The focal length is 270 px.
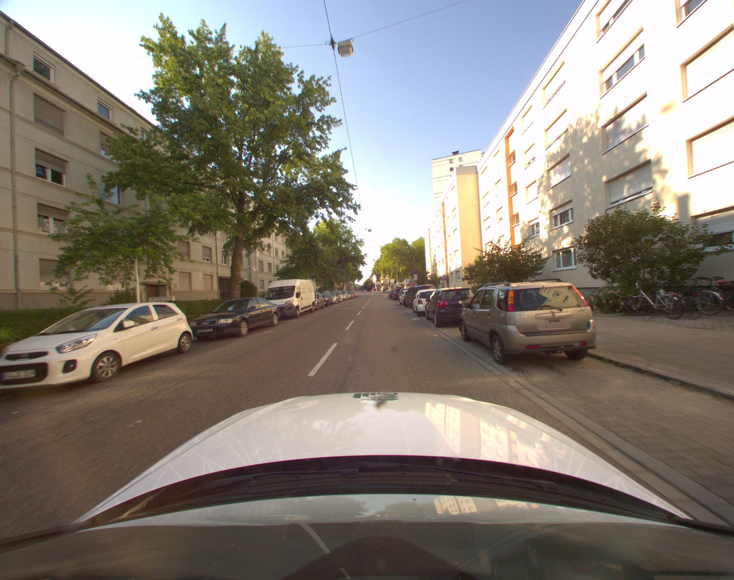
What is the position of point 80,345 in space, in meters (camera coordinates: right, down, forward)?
(-5.28, 1.01, 4.97)

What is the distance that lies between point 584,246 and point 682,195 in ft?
12.6

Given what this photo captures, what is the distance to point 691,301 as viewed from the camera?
27.7 ft

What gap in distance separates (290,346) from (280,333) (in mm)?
2737

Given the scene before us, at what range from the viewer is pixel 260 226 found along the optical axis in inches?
833

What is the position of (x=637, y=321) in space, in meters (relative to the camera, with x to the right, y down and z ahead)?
(7.99, 0.99, 8.26)

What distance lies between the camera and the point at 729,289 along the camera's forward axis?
7.97 meters

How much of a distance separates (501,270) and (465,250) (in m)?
14.9

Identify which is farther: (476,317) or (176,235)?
(176,235)

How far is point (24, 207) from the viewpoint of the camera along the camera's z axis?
14400 millimetres

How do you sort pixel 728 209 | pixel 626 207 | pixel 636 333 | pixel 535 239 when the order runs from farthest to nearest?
pixel 535 239, pixel 626 207, pixel 728 209, pixel 636 333

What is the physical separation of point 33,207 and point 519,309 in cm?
2354

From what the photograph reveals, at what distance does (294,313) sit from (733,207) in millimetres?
18146

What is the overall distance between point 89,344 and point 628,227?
15.3 metres

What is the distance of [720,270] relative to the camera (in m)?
9.14

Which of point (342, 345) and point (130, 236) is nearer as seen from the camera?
point (342, 345)

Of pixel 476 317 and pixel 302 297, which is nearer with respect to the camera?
pixel 476 317

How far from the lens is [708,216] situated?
9591 millimetres

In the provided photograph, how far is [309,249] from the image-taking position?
3696 centimetres

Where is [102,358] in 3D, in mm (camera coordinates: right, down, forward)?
(-5167, 1327, 5259)

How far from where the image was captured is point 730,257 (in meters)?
8.85

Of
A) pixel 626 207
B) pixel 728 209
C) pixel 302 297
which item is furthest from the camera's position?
pixel 302 297

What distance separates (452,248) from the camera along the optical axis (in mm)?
38562
